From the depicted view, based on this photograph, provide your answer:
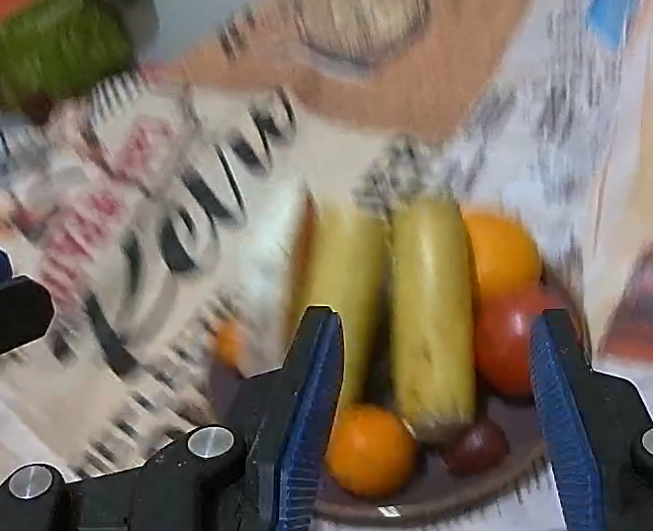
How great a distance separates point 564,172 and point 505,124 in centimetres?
7.6

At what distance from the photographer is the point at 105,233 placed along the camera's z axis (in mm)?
459

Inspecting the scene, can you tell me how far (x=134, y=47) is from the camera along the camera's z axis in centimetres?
171.9

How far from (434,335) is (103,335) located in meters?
0.24

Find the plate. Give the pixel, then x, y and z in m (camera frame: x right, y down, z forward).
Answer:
[368,512], at (0.014, 0.104, 0.242)

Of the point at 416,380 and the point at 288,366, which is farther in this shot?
the point at 416,380

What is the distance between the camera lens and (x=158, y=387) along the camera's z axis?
34.4cm

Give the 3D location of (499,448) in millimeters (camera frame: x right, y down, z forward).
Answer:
(71, 80, 247)

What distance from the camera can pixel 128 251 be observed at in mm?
420

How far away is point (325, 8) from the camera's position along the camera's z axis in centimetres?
57.8

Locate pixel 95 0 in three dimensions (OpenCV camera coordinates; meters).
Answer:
(-0.672, -0.701, 1.509)

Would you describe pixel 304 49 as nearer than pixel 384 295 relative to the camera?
No

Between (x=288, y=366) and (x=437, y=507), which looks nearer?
(x=288, y=366)

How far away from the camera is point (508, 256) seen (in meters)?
0.29

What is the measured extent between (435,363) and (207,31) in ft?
5.07

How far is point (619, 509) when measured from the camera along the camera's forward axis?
0.07 meters

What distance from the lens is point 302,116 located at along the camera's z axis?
50.0 cm

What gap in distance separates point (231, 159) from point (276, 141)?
1.62 inches
